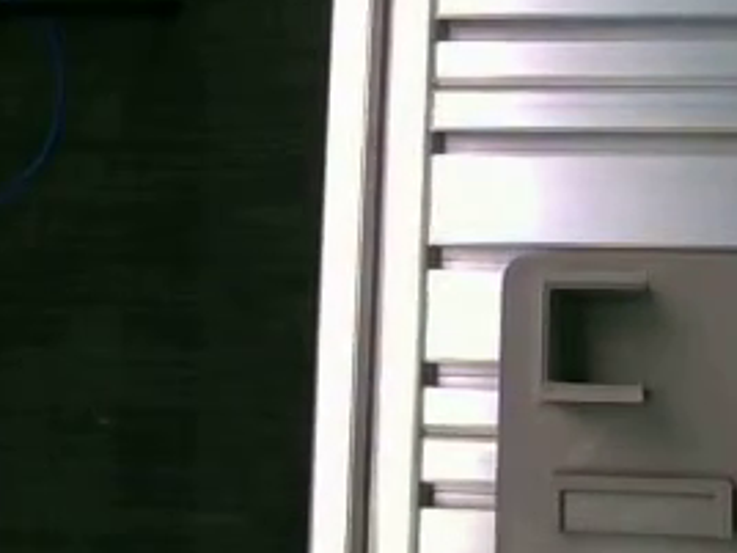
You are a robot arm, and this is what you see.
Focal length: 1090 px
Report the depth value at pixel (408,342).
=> 0.4 meters
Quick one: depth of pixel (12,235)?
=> 1.4 meters
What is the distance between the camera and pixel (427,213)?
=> 0.4 meters
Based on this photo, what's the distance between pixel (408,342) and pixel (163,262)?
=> 1.0 meters
